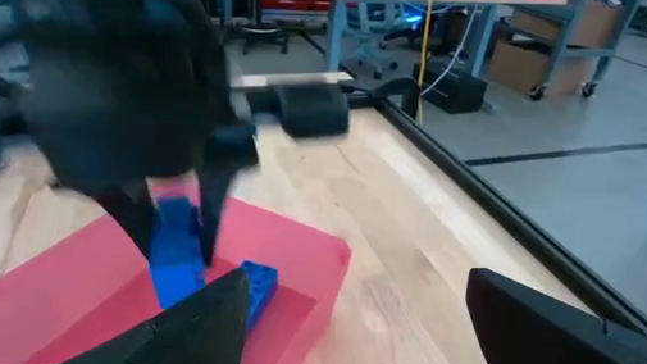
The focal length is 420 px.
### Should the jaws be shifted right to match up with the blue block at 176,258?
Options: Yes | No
No

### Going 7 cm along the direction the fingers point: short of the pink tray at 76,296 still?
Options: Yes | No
Yes

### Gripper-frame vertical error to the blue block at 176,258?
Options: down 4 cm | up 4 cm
down 4 cm

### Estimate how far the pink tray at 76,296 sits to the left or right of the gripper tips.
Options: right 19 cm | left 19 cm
left 19 cm

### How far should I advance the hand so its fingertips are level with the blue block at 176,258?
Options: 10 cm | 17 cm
10 cm

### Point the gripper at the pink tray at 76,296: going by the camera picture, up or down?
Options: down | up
down

